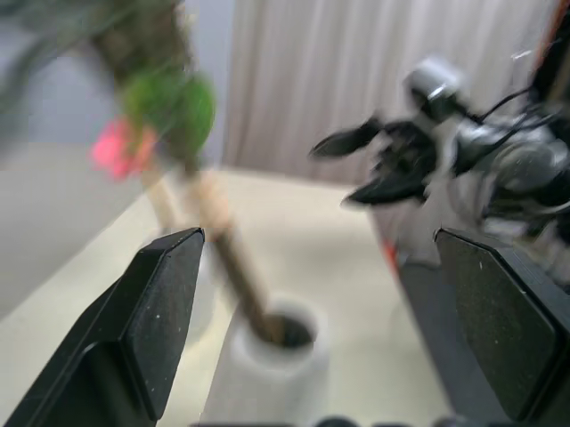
<question>I'm trying to tell which is farther from the camera, the spot at <149, 306> or the spot at <400, 334>.</question>
<answer>The spot at <400, 334> is deeper.</answer>
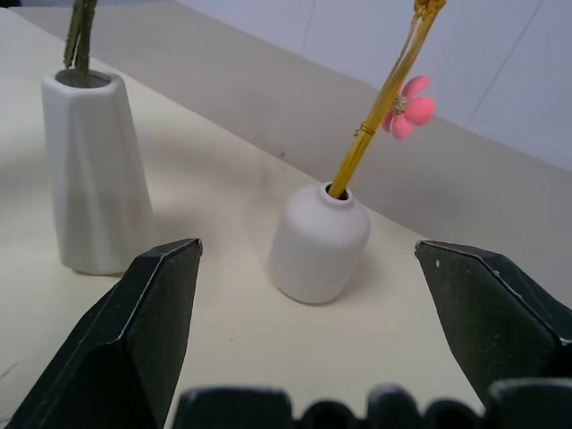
<question>I'm trying to tell which is farther from the camera, the spot at <125, 327> or the spot at <335, 302>.</question>
<answer>The spot at <335, 302> is deeper.</answer>
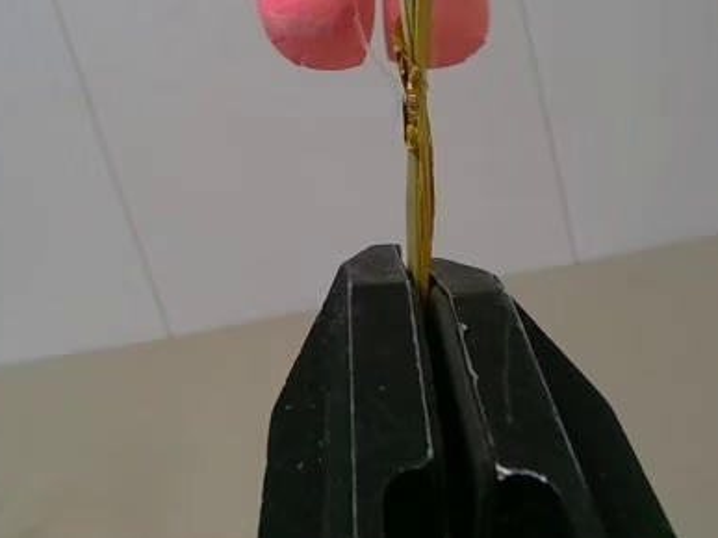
<question>I'm trying to tell which is farther from the camera, the spot at <440, 286> or the spot at <39, 25>.</question>
<answer>The spot at <39, 25> is deeper.</answer>
